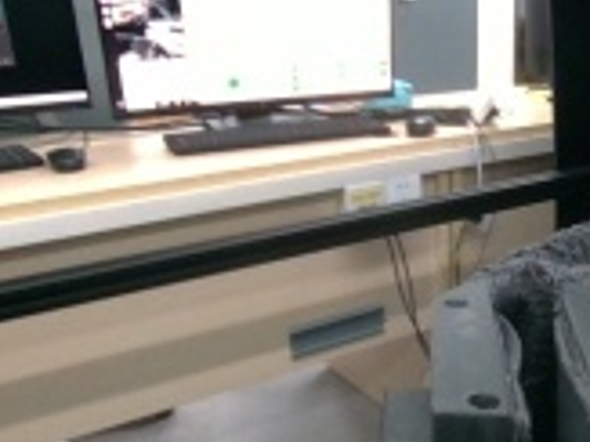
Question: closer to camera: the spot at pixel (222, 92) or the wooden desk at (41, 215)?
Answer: wooden desk at (41, 215)

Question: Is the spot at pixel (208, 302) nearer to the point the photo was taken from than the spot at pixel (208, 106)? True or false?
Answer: True.

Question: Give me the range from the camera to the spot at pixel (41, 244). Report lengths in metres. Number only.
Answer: 1.27

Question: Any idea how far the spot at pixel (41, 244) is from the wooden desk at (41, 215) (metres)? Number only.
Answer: 0.05

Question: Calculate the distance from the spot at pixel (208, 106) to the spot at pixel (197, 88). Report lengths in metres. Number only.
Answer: 0.04

